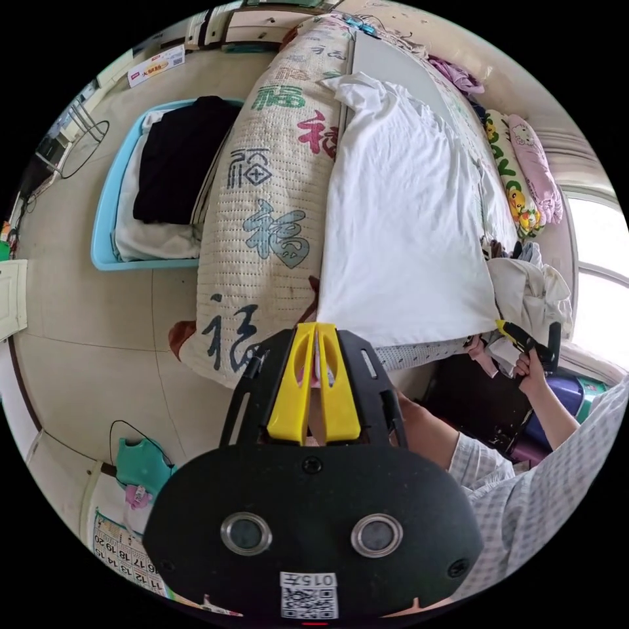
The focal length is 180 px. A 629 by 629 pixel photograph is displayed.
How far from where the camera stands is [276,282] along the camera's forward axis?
23.2 cm

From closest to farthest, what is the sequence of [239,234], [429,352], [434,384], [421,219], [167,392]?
[239,234] → [421,219] → [429,352] → [167,392] → [434,384]

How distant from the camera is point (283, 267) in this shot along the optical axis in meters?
0.233

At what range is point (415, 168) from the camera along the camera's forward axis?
26.1 centimetres

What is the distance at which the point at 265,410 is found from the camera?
0.218ft

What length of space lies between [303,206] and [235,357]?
0.750ft

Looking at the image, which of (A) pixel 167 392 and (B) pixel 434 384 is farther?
(B) pixel 434 384

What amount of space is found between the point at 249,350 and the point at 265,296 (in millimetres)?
75

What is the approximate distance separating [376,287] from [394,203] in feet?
0.516

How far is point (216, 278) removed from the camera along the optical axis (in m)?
0.216

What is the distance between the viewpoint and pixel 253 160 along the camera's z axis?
190mm

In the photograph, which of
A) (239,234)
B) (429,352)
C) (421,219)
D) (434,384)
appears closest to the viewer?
(239,234)

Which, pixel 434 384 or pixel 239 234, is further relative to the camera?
pixel 434 384

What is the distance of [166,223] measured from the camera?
33.9 cm

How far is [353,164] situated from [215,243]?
0.239m

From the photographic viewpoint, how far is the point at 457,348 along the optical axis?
47.7 cm

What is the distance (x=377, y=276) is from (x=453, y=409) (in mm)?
1429

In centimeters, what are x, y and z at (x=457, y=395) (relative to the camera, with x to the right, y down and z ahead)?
(106.0, 57.4, 109.3)

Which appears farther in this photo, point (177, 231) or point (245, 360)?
point (177, 231)

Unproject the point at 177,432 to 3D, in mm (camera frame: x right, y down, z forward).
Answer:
(-718, 571, 665)

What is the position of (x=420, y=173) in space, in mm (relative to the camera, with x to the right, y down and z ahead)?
(210, -300, 270)

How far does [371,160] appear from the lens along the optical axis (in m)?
0.229

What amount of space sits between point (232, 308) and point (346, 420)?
0.671 feet
